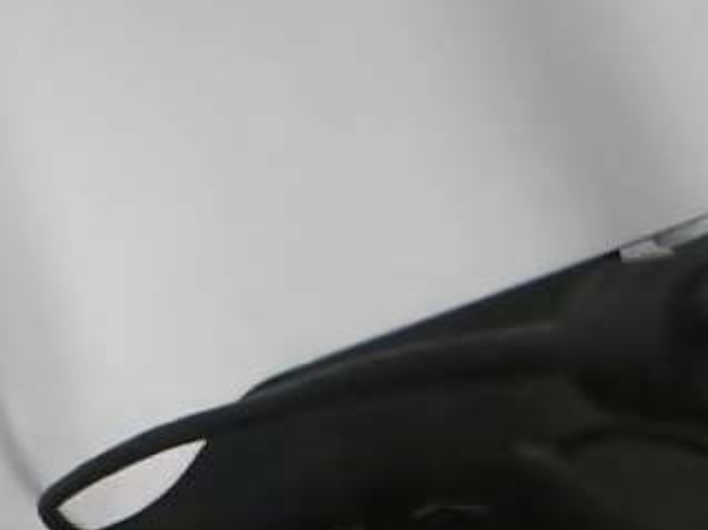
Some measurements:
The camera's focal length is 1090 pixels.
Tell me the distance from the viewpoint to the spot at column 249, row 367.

0.344 m.

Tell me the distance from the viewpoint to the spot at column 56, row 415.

0.323 m.

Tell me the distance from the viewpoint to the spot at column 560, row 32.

0.406 m.

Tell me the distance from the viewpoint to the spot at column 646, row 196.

0.401 m.

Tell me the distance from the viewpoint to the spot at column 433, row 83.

0.387 m.

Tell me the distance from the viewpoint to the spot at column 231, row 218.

0.354 m.

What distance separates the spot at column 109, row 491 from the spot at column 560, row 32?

0.226 m.

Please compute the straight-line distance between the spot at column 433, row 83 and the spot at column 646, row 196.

0.085 m.

